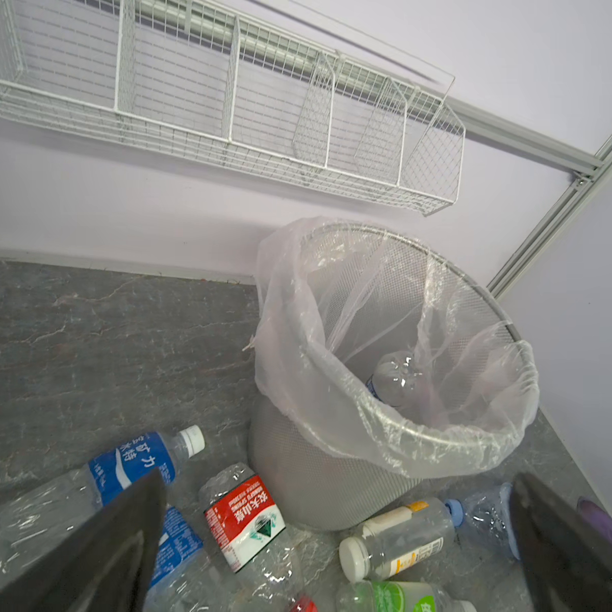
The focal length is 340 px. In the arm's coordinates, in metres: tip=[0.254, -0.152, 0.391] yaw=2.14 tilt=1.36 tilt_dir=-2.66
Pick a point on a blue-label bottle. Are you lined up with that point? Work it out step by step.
Blue-label bottle: at (134, 465)
Where the gripper would land, going straight down: below the image
Gap right in the image ≈ -0.094 m
Gap up in the image ≈ 0.137 m
Image right, in the arm's axes = (cos(yaw), sin(yaw)) = (cos(2.14), sin(2.14)) = (-0.539, 0.842)
Image up, in the arm's axes = (-sin(yaw), cos(yaw)) = (-0.842, -0.539)
Move = gap right × image right + gap up × image up = -0.094 × (-0.539, 0.842) + 0.137 × (-0.842, -0.539) = (-0.065, -0.153) m
Target = tip + move = (0.254, -0.152) + (-0.065, -0.153) = (0.189, -0.305) m
Distance to move = √((-0.065)² + (-0.153)²) = 0.166 m
Lined up (within 0.02 m)? 0.166 ≥ 0.02, so no
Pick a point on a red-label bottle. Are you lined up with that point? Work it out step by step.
Red-label bottle: at (246, 513)
Where the gripper would land, going straight down: below the image
Gap right in the image ≈ 0.029 m
Gap up in the image ≈ 0.110 m
Image right, in the arm's axes = (cos(yaw), sin(yaw)) = (cos(2.14), sin(2.14)) = (-0.539, 0.842)
Image up, in the arm's axes = (-sin(yaw), cos(yaw)) = (-0.842, -0.539)
Move = gap right × image right + gap up × image up = 0.029 × (-0.539, 0.842) + 0.110 × (-0.842, -0.539) = (-0.108, -0.035) m
Target = tip + move = (0.254, -0.152) + (-0.108, -0.035) = (0.146, -0.187) m
Distance to move = √((-0.108)² + (-0.035)²) = 0.114 m
Lined up (within 0.02 m)? 0.114 ≥ 0.02, so no
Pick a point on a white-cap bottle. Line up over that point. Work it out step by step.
White-cap bottle: at (396, 534)
Where the gripper would land, going straight down: below the image
Gap right in the image ≈ 0.211 m
Gap up in the image ≈ 0.109 m
Image right, in the arm's axes = (cos(yaw), sin(yaw)) = (cos(2.14), sin(2.14)) = (-0.539, 0.842)
Image up, in the arm's axes = (-sin(yaw), cos(yaw)) = (-0.842, -0.539)
Move = gap right × image right + gap up × image up = 0.211 × (-0.539, 0.842) + 0.109 × (-0.842, -0.539) = (-0.206, 0.119) m
Target = tip + move = (0.254, -0.152) + (-0.206, 0.119) = (0.048, -0.033) m
Distance to move = √((-0.206)² + 0.119²) = 0.238 m
Lined up before the move (within 0.02 m)? 0.238 ≥ 0.02, so no
